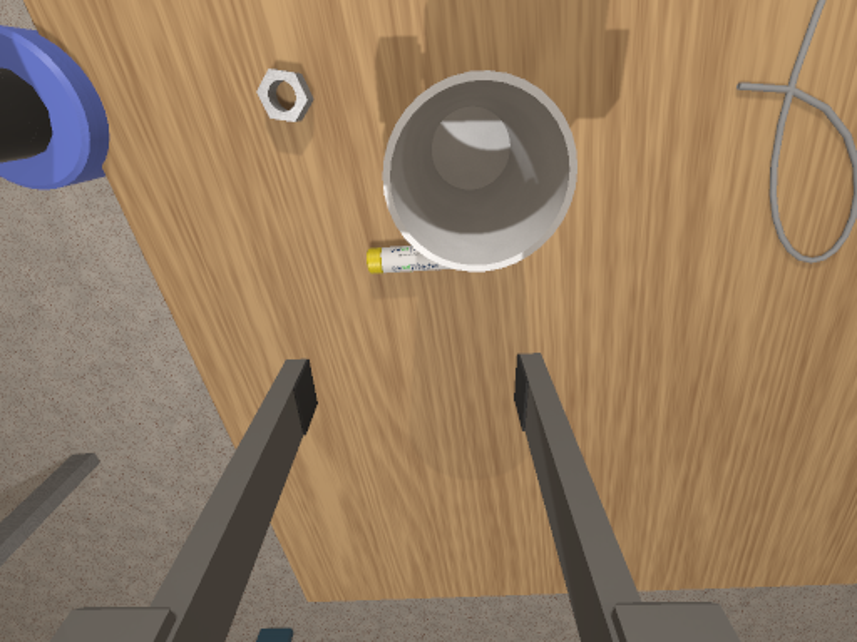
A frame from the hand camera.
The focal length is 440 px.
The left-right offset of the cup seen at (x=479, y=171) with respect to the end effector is 4cm to the right.
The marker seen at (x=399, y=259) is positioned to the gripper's left.
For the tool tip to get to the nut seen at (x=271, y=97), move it 9cm to the left, 9cm up and 16cm forward.
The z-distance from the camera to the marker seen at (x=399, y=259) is 29cm.
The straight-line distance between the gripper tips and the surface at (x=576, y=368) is 23cm.
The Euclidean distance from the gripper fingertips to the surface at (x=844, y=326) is 34cm.
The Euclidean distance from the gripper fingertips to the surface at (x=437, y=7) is 21cm.
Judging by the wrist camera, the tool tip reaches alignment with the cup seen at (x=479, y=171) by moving up.
